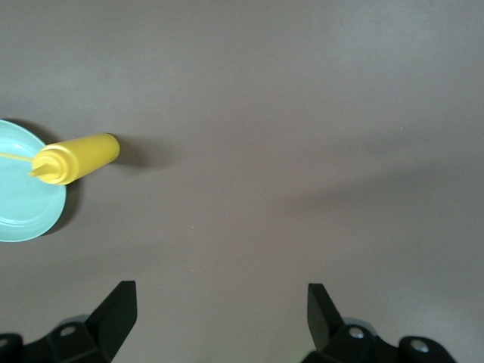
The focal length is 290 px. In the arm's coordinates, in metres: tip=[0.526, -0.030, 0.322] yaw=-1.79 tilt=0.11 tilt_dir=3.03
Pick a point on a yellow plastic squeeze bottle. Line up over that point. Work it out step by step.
Yellow plastic squeeze bottle: pixel (64, 162)
Going straight down, the gripper lands at: (232, 174)
Error right in the picture ≈ -0.183 m
Error up in the picture ≈ 0.047 m
Picture right, in the arm's axes = (cos(yaw), sin(yaw)) = (cos(-1.79), sin(-1.79)) = (-0.217, -0.976)
Picture up, in the arm's axes = (-sin(yaw), cos(yaw)) = (0.976, -0.217)
Move = error right × picture right + error up × picture up = -0.183 × (-0.217, -0.976) + 0.047 × (0.976, -0.217) = (0.086, 0.168) m
Goal = tip + move = (0.526, -0.030) + (0.086, 0.168) = (0.612, 0.138) m
Length of the move = √(0.086² + 0.168²) = 0.189 m
Lined up before moving (within 0.02 m)? 0.189 ≥ 0.02, so no
